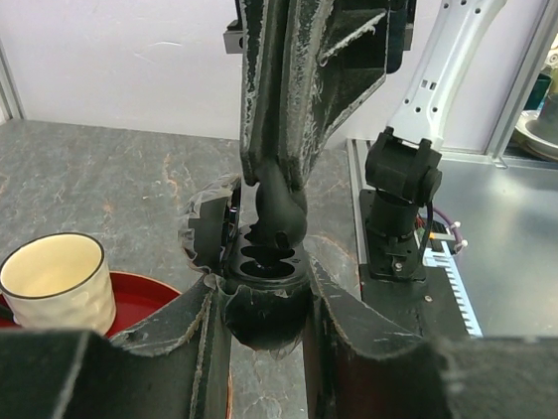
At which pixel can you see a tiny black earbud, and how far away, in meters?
[280, 211], 0.101 meters

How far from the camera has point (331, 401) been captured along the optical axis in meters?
0.066

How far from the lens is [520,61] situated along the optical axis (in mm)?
700

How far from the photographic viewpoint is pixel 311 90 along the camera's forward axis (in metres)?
0.103

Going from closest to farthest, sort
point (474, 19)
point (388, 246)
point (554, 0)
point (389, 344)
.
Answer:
1. point (389, 344)
2. point (474, 19)
3. point (388, 246)
4. point (554, 0)

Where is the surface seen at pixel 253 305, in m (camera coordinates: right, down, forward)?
(-0.006, 0.024, 0.097)

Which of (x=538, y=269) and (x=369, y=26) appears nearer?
(x=369, y=26)

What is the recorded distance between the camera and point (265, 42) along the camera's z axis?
10.5 centimetres

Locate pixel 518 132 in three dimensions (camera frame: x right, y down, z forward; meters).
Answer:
(0.488, -0.156, 0.793)

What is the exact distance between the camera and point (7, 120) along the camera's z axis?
818 millimetres

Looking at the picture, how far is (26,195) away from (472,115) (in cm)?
80.3

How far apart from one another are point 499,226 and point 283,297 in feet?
1.974

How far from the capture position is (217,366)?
0.090 meters

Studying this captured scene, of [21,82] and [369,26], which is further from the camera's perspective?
[21,82]

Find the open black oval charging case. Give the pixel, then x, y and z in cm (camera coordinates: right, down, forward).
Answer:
(249, 261), at (-0.8, 1.4, 10.8)

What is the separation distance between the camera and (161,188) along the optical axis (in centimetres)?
62.6

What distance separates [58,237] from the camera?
38.0cm

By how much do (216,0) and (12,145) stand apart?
0.461 m

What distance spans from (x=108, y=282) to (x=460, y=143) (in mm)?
713
